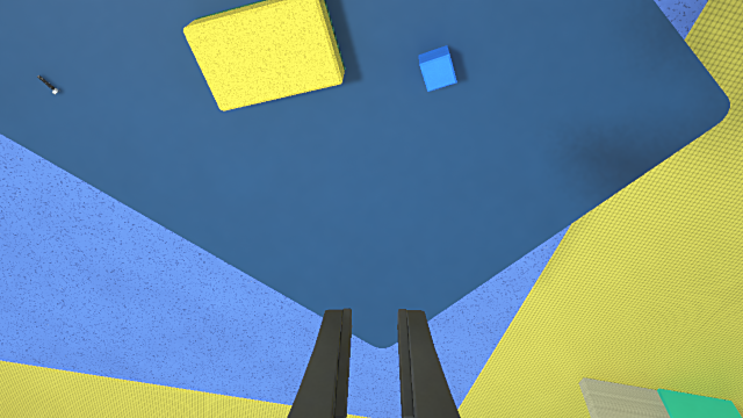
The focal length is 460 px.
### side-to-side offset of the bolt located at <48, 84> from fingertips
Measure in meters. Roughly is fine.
Roughly 0.26 m to the left for the bolt located at <48, 84>.

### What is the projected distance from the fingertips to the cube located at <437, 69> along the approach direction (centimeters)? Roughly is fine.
I'd say 24 cm.

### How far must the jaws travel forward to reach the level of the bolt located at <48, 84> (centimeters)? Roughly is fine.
27 cm along the approach axis.

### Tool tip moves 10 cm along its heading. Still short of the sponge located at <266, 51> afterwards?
Yes.

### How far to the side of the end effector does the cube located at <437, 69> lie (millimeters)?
About 43 mm to the right, I think.

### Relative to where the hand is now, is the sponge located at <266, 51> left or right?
The sponge located at <266, 51>? left.

